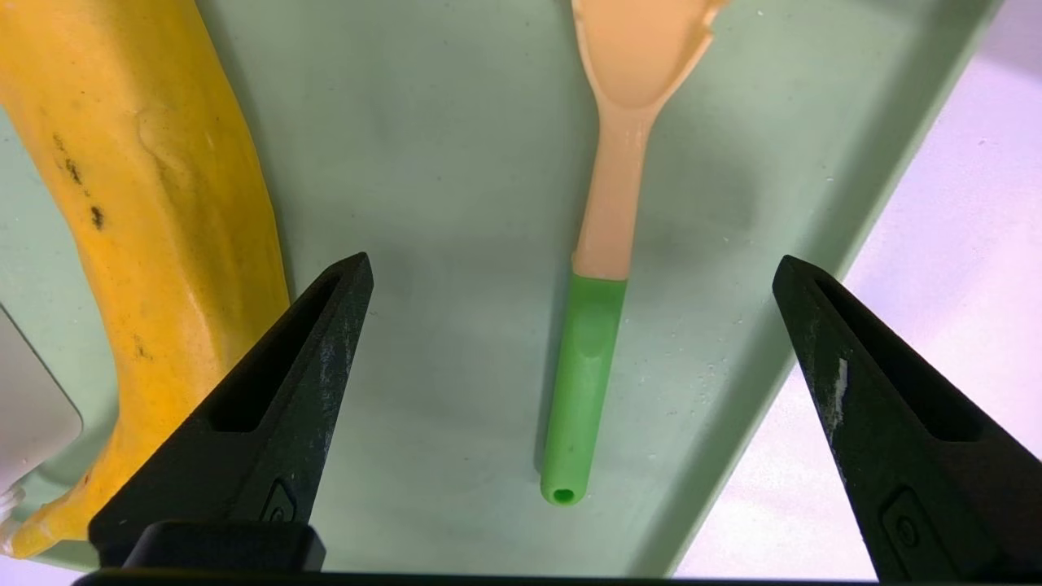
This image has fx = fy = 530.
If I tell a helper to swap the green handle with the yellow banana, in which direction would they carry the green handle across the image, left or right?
left
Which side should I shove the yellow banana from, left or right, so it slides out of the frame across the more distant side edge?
left
